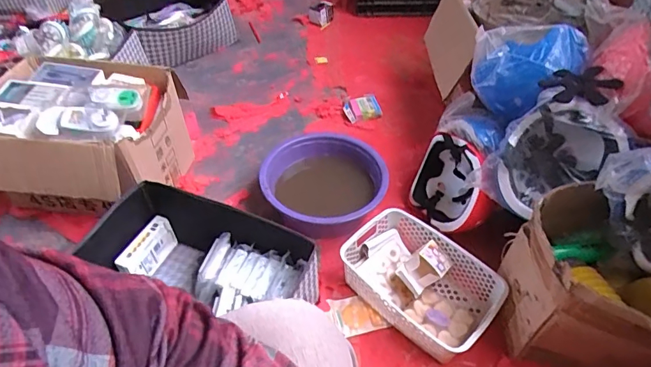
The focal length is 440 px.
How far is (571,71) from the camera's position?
32.83 inches

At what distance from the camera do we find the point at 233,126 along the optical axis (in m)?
1.389

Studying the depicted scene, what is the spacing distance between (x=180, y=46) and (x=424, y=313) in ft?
4.507

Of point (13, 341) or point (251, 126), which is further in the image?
point (251, 126)

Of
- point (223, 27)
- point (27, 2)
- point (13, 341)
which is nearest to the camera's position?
point (13, 341)

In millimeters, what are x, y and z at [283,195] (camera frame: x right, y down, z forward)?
(-107, 32, 1142)

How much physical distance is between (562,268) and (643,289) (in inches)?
5.39

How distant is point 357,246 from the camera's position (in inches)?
37.00

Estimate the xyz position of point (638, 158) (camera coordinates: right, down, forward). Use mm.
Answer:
(442, -35, 627)

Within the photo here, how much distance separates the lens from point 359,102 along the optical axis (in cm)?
135.1

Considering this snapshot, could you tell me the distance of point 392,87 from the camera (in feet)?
4.746

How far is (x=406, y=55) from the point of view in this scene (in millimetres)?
1510

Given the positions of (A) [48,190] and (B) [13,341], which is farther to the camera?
(A) [48,190]

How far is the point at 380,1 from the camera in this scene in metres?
1.731

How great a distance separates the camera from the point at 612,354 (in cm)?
70.5

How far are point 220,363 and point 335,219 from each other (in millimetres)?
666

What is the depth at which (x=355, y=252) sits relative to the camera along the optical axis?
0.939 m

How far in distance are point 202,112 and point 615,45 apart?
1.060m

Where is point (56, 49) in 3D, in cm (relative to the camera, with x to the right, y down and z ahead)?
(-77.9, -38.7, 128.6)

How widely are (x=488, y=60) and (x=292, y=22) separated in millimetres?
1062

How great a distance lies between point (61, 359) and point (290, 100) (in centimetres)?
126.5

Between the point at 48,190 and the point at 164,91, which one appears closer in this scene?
the point at 48,190

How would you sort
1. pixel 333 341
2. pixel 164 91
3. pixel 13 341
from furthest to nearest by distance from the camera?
pixel 164 91
pixel 333 341
pixel 13 341
